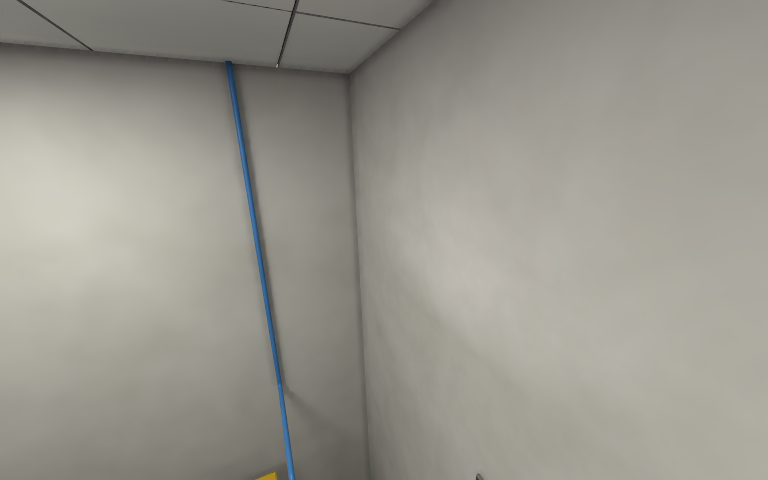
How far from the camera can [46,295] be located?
108.6cm

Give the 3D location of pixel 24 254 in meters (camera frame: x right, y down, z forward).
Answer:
(-1.305, 0.053, 1.033)

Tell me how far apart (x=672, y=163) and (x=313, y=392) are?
6.049 feet

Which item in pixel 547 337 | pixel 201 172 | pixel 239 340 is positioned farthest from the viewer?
pixel 239 340

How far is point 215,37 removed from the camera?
2.944 feet

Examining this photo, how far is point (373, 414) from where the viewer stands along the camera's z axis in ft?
5.793

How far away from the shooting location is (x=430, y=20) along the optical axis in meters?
0.737

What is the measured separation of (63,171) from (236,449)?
154.9 cm

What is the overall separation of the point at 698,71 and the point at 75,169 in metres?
1.637

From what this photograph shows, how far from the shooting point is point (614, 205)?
41.5 cm

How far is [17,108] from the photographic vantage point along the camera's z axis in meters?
0.939

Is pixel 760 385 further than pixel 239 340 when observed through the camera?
No

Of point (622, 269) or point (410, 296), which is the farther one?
point (410, 296)

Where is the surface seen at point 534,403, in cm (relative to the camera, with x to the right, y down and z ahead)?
(31.8, 34.5, 60.1)

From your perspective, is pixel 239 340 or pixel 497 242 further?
pixel 239 340

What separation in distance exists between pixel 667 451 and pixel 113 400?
1.871 m

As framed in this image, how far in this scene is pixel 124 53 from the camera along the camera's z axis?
1.008m

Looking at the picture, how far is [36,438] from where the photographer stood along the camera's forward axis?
1187 mm

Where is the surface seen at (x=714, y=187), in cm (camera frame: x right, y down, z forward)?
(37.4, -5.9, 32.2)

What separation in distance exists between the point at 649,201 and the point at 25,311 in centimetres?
186.8

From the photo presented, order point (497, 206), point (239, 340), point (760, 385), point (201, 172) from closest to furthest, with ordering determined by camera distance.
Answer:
point (760, 385) → point (497, 206) → point (201, 172) → point (239, 340)

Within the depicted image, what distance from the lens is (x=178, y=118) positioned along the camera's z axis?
1.116m

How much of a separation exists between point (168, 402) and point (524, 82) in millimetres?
1878
